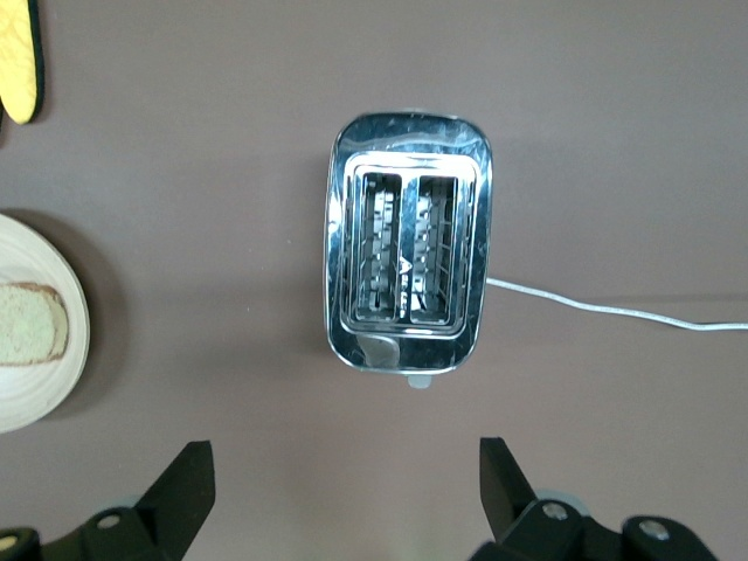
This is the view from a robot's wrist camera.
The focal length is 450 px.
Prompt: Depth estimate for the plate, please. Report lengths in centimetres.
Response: The camera's distance to the plate comes out to 61.3cm.

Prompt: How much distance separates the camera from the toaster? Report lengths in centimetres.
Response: The toaster has a depth from the camera of 42.6cm.

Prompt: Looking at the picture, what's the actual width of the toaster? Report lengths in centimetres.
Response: The estimated width of the toaster is 15.2cm.

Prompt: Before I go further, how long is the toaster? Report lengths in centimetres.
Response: Judging from the image, the toaster is about 24.2cm long.

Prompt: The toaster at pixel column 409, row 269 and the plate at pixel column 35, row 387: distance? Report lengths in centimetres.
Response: The Euclidean distance from the toaster to the plate measures 55.4cm.

